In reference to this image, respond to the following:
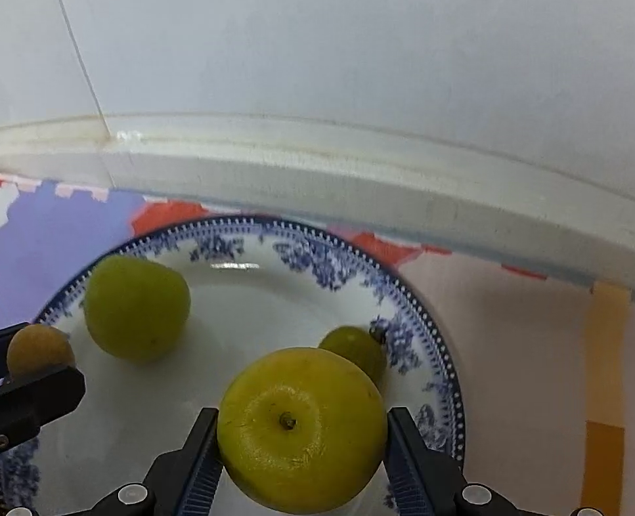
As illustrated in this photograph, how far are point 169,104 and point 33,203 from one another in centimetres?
15.9

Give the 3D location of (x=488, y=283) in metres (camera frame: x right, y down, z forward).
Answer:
(0.085, 0.011, 0.189)

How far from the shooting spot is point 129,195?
0.830ft

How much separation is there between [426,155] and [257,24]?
10.2 cm

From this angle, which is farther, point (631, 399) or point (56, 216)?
point (56, 216)

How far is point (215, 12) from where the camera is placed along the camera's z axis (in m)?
0.163

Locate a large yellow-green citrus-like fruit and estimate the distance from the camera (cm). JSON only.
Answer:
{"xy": [302, 429], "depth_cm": 8.6}

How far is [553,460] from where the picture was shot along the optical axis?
0.136 m

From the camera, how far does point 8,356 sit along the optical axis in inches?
4.35

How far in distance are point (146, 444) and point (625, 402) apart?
0.228 metres

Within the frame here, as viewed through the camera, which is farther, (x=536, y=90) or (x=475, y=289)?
(x=475, y=289)

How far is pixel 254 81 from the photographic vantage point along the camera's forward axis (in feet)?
0.621

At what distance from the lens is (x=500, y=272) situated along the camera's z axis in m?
0.191

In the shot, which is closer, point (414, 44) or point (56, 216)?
point (414, 44)

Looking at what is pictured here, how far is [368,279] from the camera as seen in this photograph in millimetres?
190

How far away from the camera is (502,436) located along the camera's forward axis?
0.146 meters

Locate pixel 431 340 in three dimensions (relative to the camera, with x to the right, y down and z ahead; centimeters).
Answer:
(4.9, 3.4, 16.6)

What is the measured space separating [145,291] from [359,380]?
10.0 centimetres
